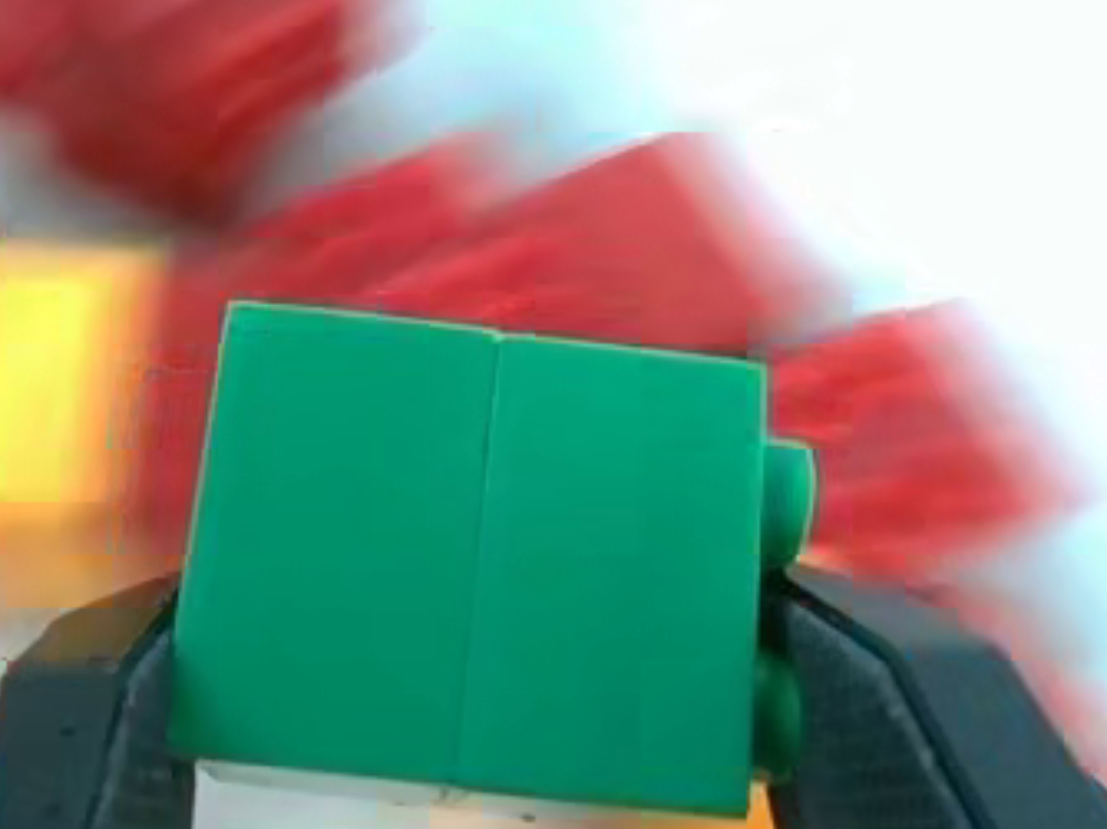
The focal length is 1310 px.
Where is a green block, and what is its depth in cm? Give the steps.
Pixel: (497, 556)
Edge pixels: (188, 527), (759, 594)
Span in pixels = √((759 − 188)² + (594 − 527)²) = 575 px
True span ≈ 3.8 cm
Depth = focal length × true span ÷ span in pixels = 1310 × 3.8 ÷ 575 = 8.7 cm
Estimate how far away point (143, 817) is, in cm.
7.5
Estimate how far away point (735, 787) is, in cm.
8.3
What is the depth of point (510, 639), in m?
0.086
